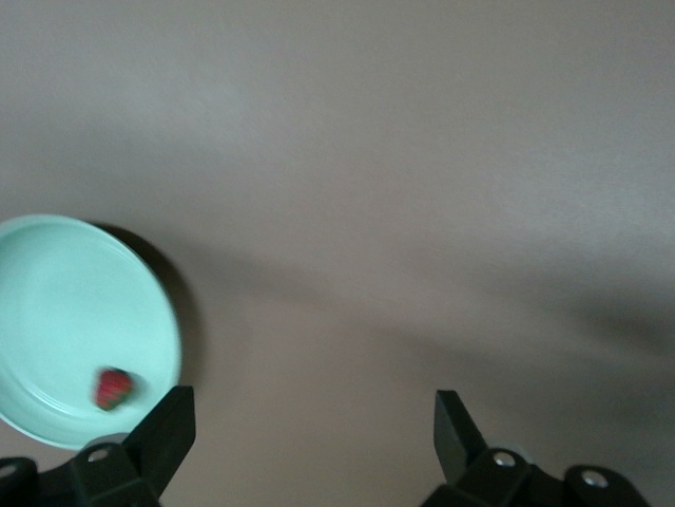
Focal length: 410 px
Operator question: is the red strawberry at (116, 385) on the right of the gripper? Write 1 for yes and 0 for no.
0
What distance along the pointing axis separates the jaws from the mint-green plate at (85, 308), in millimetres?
approximately 185 millimetres
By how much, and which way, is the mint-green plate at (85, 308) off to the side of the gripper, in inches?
left: 8 inches
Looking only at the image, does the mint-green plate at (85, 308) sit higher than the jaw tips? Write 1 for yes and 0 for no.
1
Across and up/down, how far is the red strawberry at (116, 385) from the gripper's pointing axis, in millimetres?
left: 180 millimetres, down: 61 millimetres
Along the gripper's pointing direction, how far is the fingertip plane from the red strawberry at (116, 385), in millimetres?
approximately 174 millimetres
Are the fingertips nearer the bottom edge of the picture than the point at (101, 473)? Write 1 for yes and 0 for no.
0
